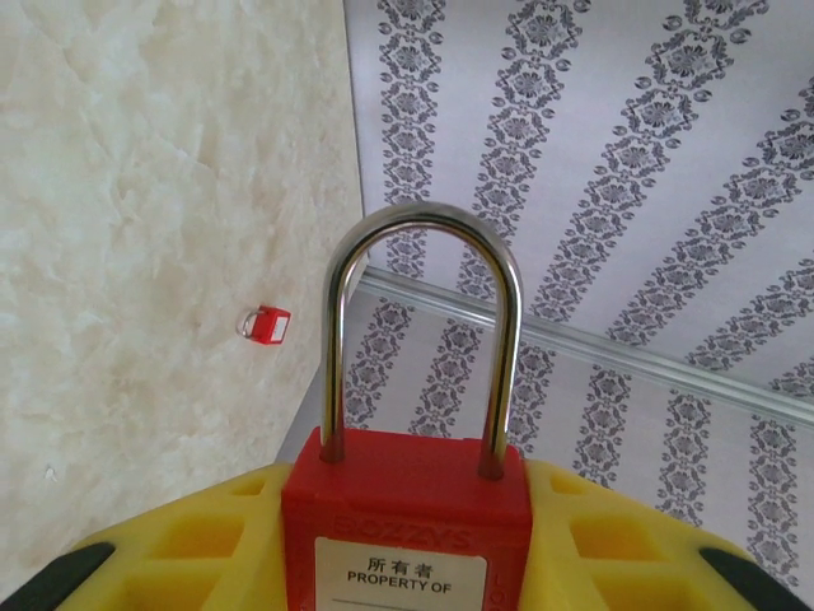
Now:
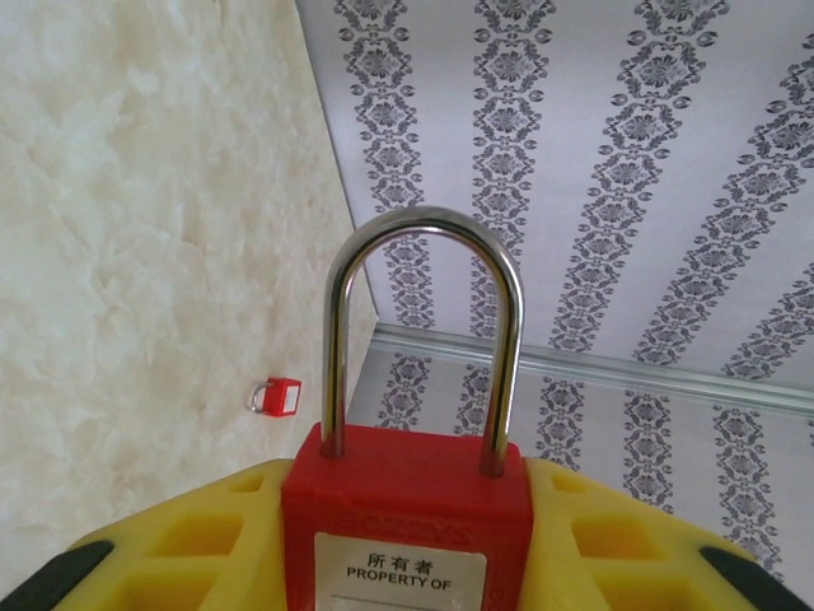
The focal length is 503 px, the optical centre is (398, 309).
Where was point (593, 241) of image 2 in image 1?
[590, 218]
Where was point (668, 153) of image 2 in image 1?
[679, 144]
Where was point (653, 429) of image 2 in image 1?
[611, 403]
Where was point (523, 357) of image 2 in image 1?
hidden
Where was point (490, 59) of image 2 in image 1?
[524, 19]
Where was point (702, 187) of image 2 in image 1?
[704, 182]
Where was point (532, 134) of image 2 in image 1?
[551, 103]
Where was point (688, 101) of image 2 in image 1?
[709, 95]
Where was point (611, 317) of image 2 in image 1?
[593, 293]
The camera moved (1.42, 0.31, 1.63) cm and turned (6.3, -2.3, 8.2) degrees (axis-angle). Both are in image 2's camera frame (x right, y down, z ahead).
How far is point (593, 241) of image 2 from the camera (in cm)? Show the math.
Match in image 1: (590, 218)
Lens distortion: small
Corrected for the turn = (590, 218) rotated by (-6.3, 2.3, -8.2) degrees = (599, 245)
Disparity in x = 599 - 593 = 6 px, too small to triangulate
Estimated depth ≈ 64.1 cm
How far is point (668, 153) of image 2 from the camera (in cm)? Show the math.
Match in image 1: (679, 144)
Lens distortion: small
Corrected for the turn = (679, 144) rotated by (-6.3, 2.3, -8.2) degrees = (673, 161)
Disparity in y = 161 - 153 = 8 px, too small to triangulate
Estimated depth ≈ 51.4 cm
